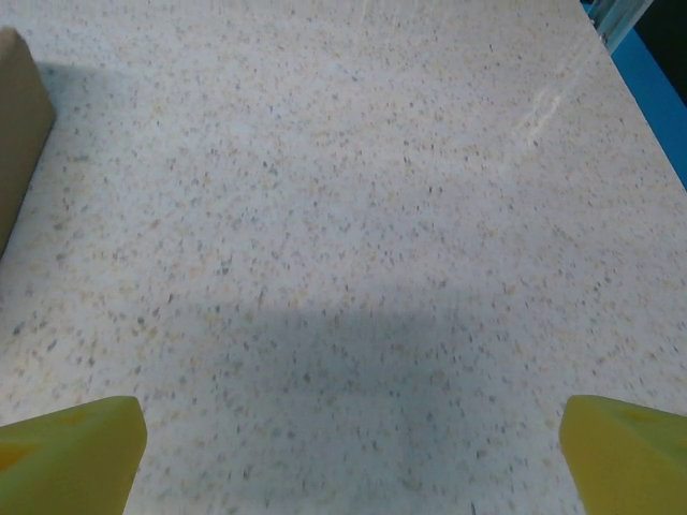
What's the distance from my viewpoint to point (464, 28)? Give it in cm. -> 36.1 centimetres.
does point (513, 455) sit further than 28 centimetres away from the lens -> No.
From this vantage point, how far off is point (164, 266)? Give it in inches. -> 7.9 inches.
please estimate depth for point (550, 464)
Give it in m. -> 0.184 metres.
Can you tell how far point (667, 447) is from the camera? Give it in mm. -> 67 millimetres.
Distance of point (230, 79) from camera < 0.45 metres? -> Yes.
